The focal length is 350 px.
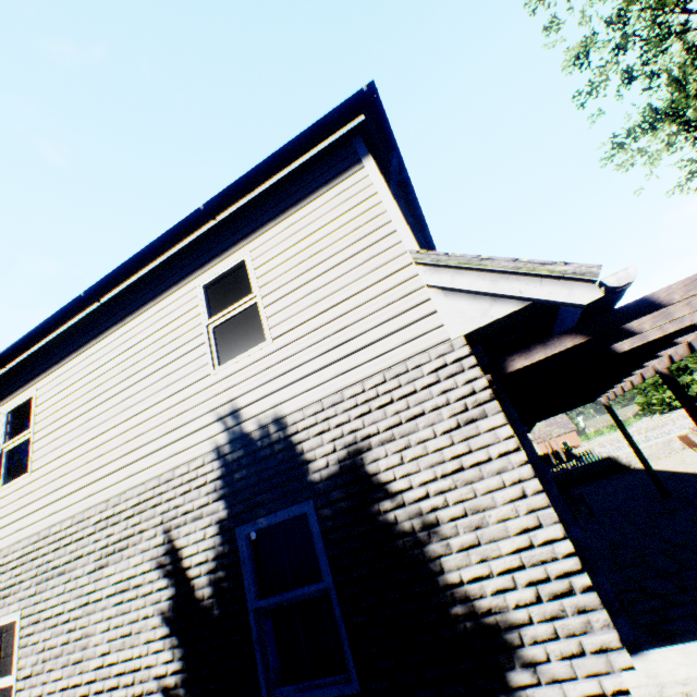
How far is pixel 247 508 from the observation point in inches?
155

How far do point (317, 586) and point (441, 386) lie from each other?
7.50 ft

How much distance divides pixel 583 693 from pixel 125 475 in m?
5.39

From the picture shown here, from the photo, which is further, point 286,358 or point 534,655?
point 286,358

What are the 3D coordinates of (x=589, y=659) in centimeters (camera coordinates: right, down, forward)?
(171, 220, 247)

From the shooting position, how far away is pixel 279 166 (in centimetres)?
482

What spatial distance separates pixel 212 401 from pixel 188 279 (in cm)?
212

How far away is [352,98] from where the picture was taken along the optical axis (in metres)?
4.42

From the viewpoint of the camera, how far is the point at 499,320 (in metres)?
3.44

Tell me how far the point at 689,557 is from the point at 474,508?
5.67 m

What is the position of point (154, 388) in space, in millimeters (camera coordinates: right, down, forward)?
(-2861, 585, 5129)

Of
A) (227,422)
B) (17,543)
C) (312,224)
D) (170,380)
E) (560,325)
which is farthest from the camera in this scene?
(17,543)

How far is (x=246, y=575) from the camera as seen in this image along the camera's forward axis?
12.2ft

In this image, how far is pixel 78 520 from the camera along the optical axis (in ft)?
16.5

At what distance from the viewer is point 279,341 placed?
440cm

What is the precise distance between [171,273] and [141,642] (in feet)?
16.2

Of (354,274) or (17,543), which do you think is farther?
(17,543)

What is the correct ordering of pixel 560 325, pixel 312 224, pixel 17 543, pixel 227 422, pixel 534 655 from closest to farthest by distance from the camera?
pixel 534 655 < pixel 560 325 < pixel 227 422 < pixel 312 224 < pixel 17 543

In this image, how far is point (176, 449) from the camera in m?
4.62

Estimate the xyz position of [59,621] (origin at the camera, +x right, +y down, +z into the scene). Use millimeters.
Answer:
(-3860, 3642, 4652)

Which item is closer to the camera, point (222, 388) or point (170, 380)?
point (222, 388)

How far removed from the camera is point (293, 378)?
4156mm

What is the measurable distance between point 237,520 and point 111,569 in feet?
6.96
